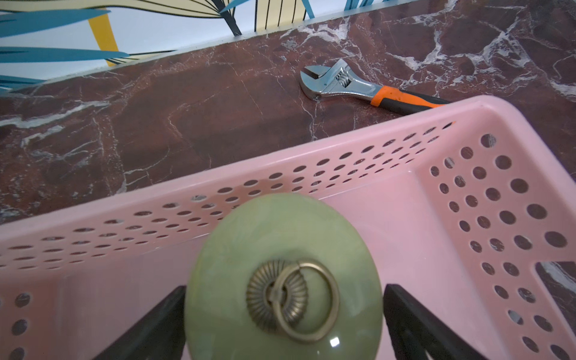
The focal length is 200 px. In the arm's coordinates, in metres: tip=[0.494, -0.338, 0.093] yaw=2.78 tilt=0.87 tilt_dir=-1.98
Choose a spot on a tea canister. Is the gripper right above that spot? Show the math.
Tea canister: pixel (281, 246)
Spot straight below the gripper: (287, 293)
Offset right in the picture ~ -0.004 m
Offset up in the picture ~ 0.018 m
Picture right, in the arm's axes = (cos(yaw), sin(yaw)) = (cos(2.78), sin(2.78)) = (-0.935, 0.354)
Picture up, in the arm's axes = (-sin(yaw), cos(yaw)) = (-0.354, -0.935)
Move = offset right * picture right + offset up * picture up = -0.004 * (-0.935, 0.354) + 0.018 * (-0.354, -0.935) = (-0.003, -0.018) m
Goal = tip + move = (0.494, -0.338) + (-0.003, -0.018) = (0.491, -0.356) m
Distance to move = sqrt((-0.003)**2 + (-0.018)**2) = 0.018 m
Lined up (within 0.02 m)? 0.018 < 0.02, so yes
